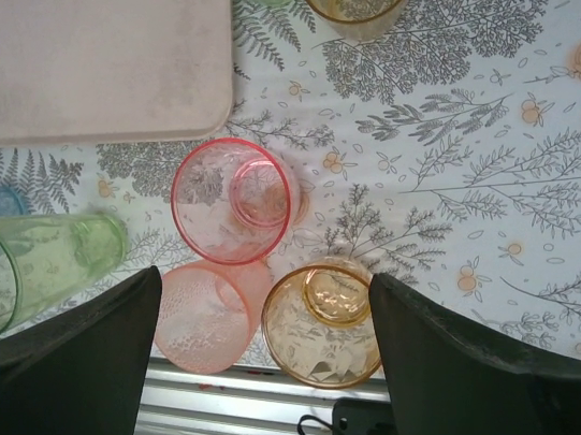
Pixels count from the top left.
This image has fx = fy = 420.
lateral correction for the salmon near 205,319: Left.
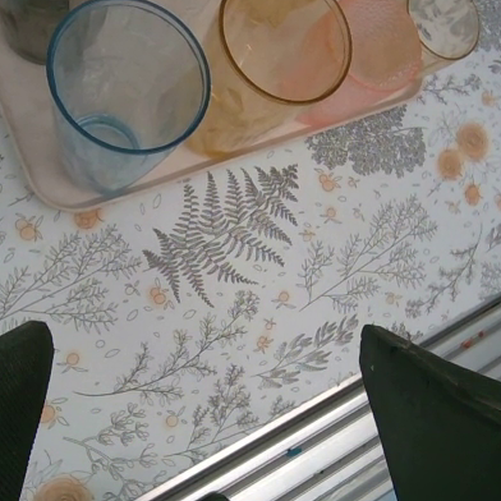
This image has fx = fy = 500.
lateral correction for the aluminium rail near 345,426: Right.
